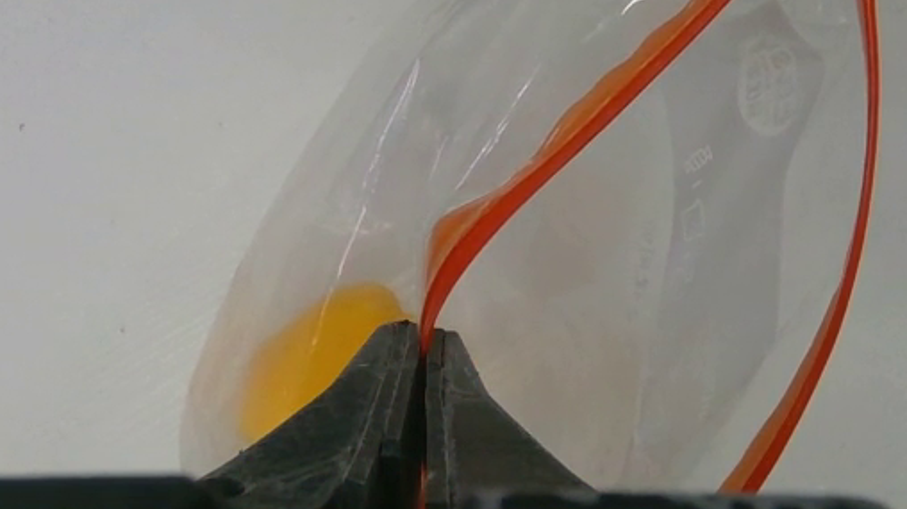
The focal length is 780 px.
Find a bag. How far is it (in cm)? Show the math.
Location: (579, 188)
Opposite edges: (314, 136), (874, 156)
Size in pixels = √((874 − 314)² + (156 − 136)²) = 560 px
Real size ≈ 27.0 cm
Depth = focal length × real size ÷ size in pixels = 780 × 27.0 ÷ 560 = 37.6 cm
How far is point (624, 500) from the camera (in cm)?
3.4
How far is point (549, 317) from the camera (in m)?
0.346
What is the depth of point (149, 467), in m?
0.339
